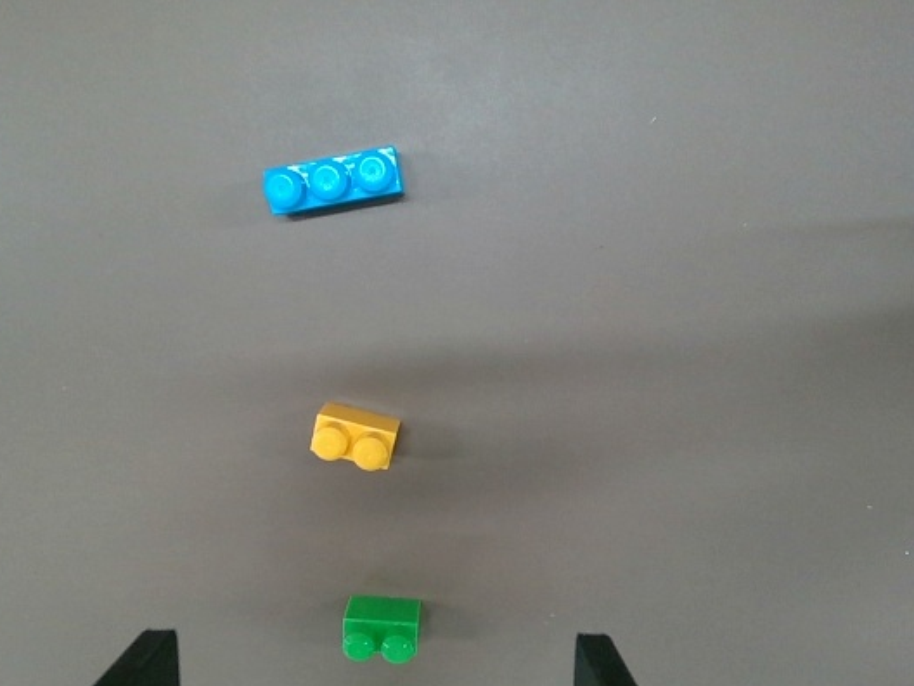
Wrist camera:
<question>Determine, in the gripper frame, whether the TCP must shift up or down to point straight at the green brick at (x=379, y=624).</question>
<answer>down</answer>
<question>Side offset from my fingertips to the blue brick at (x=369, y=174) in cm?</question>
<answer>left by 2.6 cm</answer>
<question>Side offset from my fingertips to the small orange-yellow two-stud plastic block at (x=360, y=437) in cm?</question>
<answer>left by 3.7 cm</answer>
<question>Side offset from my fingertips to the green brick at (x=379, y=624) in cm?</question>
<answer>left by 2.6 cm</answer>
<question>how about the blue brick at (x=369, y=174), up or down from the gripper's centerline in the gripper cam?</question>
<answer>up</answer>
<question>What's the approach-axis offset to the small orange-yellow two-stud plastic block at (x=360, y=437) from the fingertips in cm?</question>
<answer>about 34.5 cm</answer>
